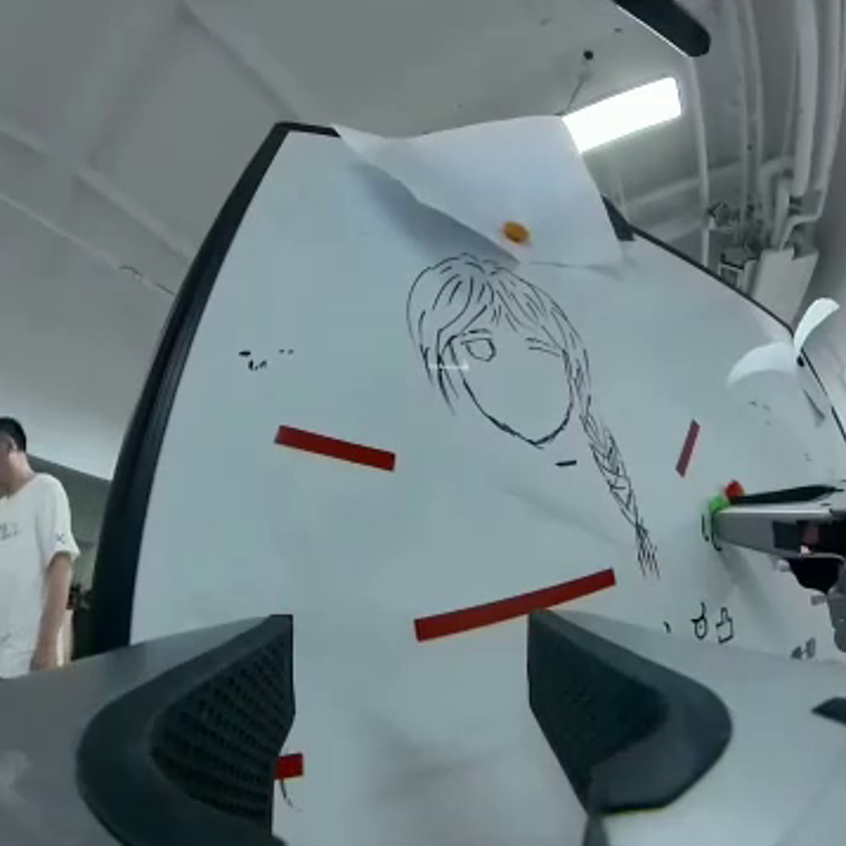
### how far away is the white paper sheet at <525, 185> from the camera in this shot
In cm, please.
About 33.4 centimetres.

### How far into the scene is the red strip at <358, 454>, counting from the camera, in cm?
Somewhere near 18.6 centimetres.

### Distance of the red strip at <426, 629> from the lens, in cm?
The red strip at <426, 629> sits about 15.7 centimetres away.

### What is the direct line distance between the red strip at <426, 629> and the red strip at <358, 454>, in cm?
Best guess: 9.4 centimetres.

